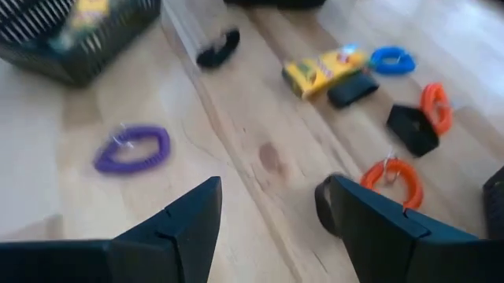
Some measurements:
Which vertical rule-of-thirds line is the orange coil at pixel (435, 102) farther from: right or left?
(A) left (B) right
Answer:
(A) left
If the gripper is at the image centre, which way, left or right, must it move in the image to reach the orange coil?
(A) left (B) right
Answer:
(B) right
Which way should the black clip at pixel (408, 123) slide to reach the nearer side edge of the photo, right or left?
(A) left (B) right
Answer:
(B) right
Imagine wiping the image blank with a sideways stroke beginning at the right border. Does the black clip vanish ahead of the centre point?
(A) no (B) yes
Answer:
(B) yes
